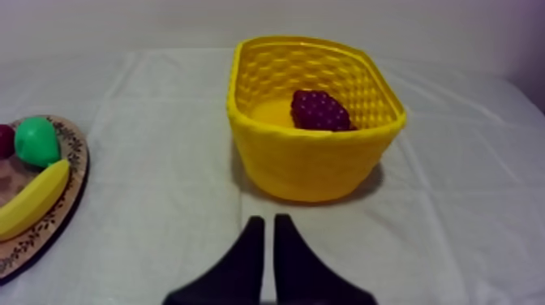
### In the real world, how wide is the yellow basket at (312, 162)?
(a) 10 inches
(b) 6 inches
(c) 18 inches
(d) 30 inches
b

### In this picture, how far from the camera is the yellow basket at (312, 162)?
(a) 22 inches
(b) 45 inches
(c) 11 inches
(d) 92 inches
c

